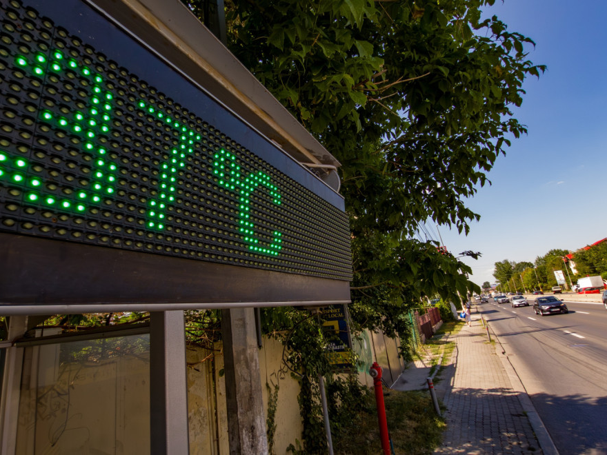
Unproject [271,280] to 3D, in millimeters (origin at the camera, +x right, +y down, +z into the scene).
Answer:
(-152, 255, 1590)

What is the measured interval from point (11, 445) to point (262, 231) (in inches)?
111

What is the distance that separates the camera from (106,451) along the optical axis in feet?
8.84

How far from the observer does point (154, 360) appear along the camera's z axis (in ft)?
5.43

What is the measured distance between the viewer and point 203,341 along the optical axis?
14.1ft

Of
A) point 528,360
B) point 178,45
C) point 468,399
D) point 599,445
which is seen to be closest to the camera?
point 178,45

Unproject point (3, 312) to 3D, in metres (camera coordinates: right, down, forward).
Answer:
(-0.62, 0.18, 0.70)

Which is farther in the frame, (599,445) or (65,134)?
(599,445)

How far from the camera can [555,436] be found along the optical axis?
601 cm

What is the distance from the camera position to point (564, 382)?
9.15 meters

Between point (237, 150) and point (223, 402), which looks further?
point (223, 402)

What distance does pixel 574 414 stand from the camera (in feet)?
22.5

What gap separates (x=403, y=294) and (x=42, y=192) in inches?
349

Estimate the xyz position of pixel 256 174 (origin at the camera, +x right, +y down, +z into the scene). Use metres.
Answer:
(-0.23, -0.27, 1.64)

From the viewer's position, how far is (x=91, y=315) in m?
4.24

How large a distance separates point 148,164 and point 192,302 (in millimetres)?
470

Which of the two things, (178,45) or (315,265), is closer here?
(178,45)

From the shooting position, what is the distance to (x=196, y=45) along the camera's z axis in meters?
1.50

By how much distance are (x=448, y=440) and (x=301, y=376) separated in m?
3.01

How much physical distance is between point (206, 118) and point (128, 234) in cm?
64

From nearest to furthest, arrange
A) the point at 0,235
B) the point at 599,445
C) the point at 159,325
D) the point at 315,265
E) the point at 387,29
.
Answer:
the point at 0,235, the point at 159,325, the point at 315,265, the point at 387,29, the point at 599,445

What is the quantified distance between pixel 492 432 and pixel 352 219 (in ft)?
16.3

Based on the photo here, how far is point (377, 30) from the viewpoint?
354 cm
